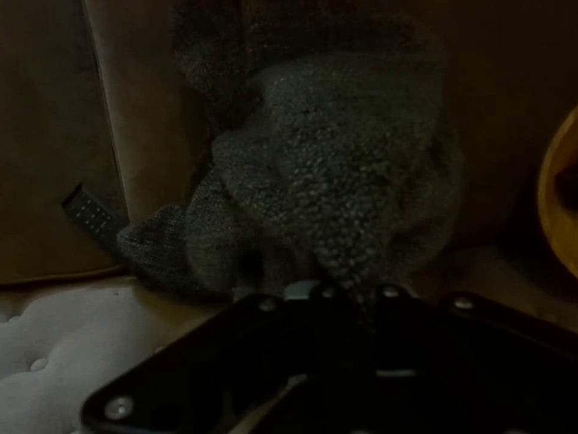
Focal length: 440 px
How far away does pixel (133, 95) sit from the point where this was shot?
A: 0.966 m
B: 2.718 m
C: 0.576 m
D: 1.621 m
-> C
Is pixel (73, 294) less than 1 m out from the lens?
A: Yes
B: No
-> A
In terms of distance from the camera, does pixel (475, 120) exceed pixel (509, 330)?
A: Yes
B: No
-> A
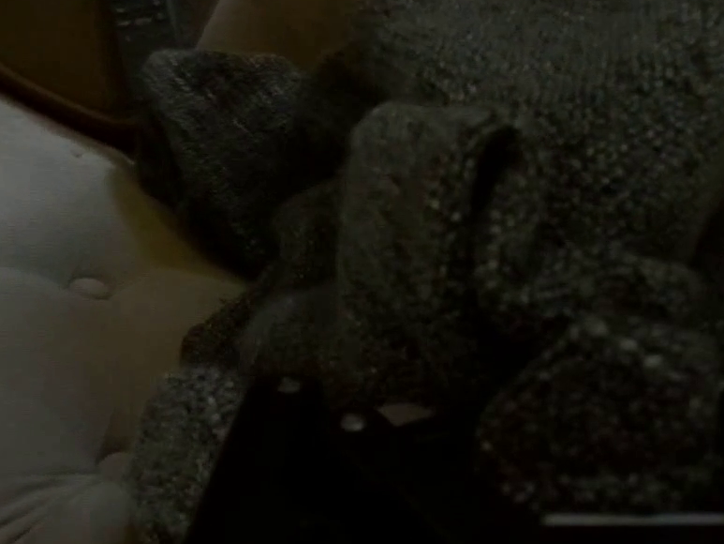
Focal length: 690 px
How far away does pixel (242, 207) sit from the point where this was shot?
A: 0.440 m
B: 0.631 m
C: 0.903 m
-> A
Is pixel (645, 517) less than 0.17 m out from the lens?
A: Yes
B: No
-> A
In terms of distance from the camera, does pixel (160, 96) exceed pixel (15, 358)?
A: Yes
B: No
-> A
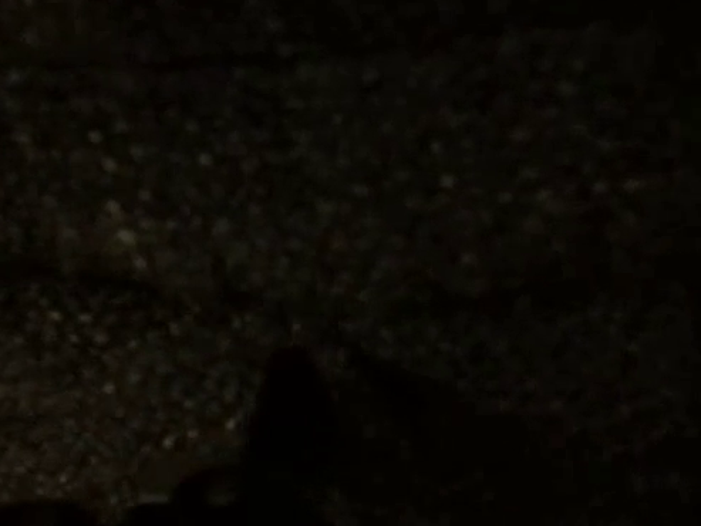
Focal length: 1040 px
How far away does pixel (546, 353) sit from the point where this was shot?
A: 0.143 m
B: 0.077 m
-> A
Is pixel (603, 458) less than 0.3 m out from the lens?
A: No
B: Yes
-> B
